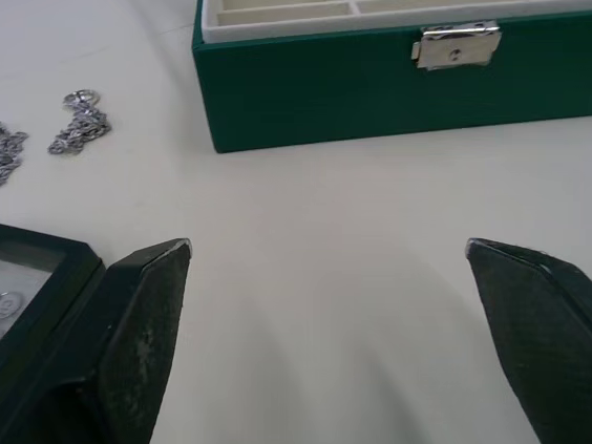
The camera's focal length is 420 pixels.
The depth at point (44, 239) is 160 mm.
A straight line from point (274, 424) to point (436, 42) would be 163 mm long.
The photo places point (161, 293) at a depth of 79 mm.
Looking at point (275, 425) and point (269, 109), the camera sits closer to point (275, 425).
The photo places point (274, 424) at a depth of 132 mm.
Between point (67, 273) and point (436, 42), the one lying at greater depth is point (436, 42).
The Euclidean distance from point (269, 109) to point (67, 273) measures 110 mm.
